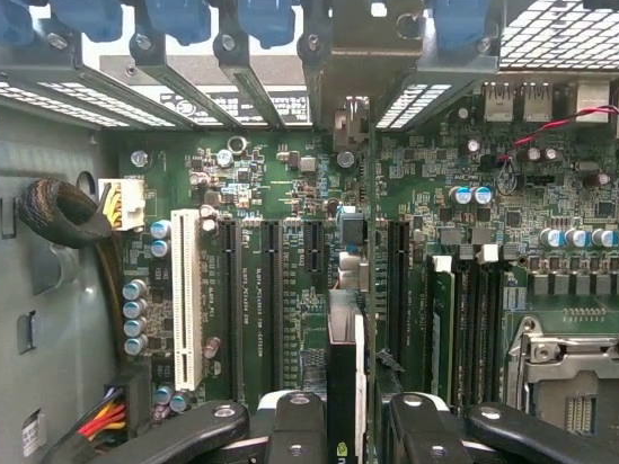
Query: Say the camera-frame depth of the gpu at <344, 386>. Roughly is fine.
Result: 0.12 metres
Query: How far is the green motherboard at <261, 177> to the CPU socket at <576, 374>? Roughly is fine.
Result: 0.19 metres
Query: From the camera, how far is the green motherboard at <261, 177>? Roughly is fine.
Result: 0.22 metres
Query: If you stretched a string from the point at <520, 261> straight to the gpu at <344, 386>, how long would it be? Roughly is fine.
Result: 0.14 metres
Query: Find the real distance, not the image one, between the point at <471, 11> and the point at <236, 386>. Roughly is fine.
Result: 0.20 metres
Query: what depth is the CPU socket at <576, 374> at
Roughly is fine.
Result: 0.22 metres
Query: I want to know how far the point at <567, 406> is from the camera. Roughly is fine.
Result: 0.22 metres
